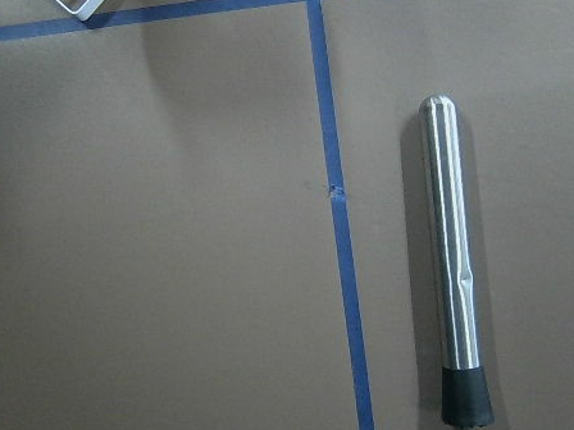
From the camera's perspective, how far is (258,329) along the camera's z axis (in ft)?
1.288

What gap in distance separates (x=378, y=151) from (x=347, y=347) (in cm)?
13.0

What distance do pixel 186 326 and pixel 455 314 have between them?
174 millimetres

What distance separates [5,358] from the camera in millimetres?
396

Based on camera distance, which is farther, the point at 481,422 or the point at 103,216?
the point at 103,216

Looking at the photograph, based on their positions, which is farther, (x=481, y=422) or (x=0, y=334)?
(x=0, y=334)

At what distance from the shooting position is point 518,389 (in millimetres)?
387

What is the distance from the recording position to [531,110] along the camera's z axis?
39.0cm

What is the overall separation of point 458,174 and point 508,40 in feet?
0.321

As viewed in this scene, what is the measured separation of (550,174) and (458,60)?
0.316 ft

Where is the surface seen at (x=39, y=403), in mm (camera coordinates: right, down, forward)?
(-164, 125, 395)

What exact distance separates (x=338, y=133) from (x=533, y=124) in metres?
0.128

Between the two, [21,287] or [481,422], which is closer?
[481,422]

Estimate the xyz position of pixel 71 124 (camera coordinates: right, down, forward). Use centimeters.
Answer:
(-14.4, -6.0, 39.8)

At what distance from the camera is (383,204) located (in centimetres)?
39.2

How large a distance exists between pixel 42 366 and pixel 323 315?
18.9 cm

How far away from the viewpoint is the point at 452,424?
1.225ft

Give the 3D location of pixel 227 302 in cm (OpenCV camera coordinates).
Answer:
(-3.9, 5.8, 39.3)

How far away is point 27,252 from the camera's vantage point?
0.397 m

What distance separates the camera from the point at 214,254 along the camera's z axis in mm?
394

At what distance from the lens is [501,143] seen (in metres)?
0.390
